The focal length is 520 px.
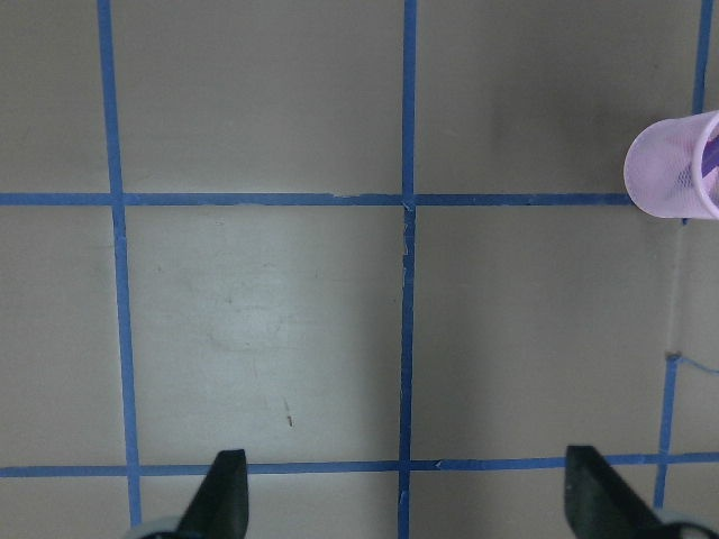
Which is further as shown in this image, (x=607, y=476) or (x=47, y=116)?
(x=47, y=116)

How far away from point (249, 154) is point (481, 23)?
215 mm

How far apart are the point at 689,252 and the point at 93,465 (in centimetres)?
55.7

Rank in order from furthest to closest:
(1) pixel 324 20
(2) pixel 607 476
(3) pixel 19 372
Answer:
(3) pixel 19 372 > (1) pixel 324 20 > (2) pixel 607 476

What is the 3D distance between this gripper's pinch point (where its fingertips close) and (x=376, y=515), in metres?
0.361

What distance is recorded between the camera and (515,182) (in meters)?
0.440

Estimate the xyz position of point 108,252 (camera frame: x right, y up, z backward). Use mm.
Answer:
(-212, 16, -434)

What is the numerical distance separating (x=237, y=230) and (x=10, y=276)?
19.3 cm

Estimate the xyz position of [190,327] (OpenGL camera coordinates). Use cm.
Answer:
(-14.7, -4.8, -44.7)

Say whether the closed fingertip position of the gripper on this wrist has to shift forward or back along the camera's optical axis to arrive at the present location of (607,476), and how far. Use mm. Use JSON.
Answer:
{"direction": "back", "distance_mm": 36}

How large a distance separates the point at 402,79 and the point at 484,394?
28.1 centimetres

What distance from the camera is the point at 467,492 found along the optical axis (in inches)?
18.91

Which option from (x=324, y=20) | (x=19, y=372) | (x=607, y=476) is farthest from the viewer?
(x=19, y=372)

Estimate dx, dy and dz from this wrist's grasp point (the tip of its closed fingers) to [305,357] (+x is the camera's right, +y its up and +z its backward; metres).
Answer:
(-0.063, -0.018, -0.294)

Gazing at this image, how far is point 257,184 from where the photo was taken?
0.431 metres

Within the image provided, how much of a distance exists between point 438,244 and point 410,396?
138 millimetres

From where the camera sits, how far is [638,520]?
109 millimetres

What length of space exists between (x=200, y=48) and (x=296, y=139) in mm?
102

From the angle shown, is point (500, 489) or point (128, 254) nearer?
point (128, 254)

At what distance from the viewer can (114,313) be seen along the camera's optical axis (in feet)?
1.450

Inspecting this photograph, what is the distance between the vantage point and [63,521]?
468 millimetres

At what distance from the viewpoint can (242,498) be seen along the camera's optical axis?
5.53 inches

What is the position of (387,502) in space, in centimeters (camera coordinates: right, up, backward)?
(2.2, -21.2, -47.8)

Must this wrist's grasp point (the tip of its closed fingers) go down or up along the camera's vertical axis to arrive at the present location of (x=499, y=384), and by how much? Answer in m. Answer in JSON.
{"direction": "down", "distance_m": 0.044}

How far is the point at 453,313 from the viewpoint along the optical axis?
45.4 cm

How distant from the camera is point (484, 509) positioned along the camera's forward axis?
1.586 ft

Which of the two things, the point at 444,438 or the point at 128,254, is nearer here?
the point at 128,254
